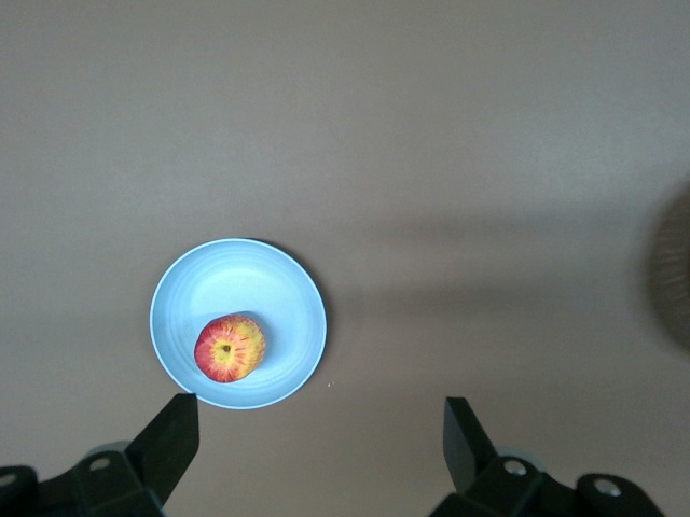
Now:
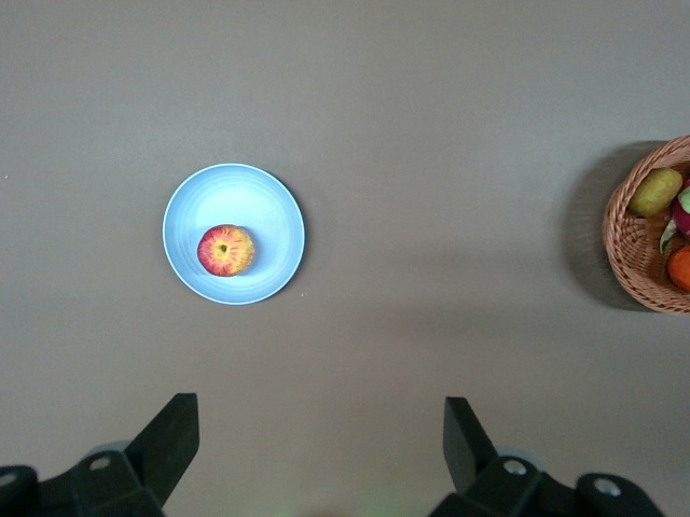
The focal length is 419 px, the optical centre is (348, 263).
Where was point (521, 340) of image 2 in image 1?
[604, 414]
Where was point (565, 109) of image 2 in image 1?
[638, 125]
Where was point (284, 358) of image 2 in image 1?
[314, 461]
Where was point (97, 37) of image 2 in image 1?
[48, 99]
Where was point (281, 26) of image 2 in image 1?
[272, 61]
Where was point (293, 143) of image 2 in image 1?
[301, 203]
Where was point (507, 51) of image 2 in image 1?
[558, 61]
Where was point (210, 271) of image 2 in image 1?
[213, 379]
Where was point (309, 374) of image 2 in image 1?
[347, 477]
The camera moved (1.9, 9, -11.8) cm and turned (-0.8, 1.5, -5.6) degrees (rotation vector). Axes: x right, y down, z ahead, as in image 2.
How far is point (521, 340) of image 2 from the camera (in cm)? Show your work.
In image 1: (604, 414)
Lens distortion: small
With the camera's turn undone = (604, 414) rotated by (0.8, -1.5, 5.6) degrees = (573, 428)
Disparity in y = 428 − 340 = 88 px
Pixels from centre = 428 − 263 = 165 px
Depth = (focal length × move down − pixels from centre × move ahead) / disparity = (419 × 9 − 165 × (-11.8)) / 88 = (3771 − (-1947)) / 88 = 5718 / 88 = 65.0 cm
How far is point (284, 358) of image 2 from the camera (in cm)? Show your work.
In image 1: (314, 461)
Lens distortion: small
With the camera's turn undone = (314, 461) rotated by (0.8, -1.5, 5.6) degrees = (284, 450)
Disparity in y = 450 − 358 = 92 px
Pixels from centre = 450 − 263 = 187 px
Depth = (focal length × move down − pixels from centre × move ahead) / disparity = (419 × 9 − 187 × (-11.8)) / 92 = (3771 − (-2206.6)) / 92 = 5977.6 / 92 = 65.0 cm
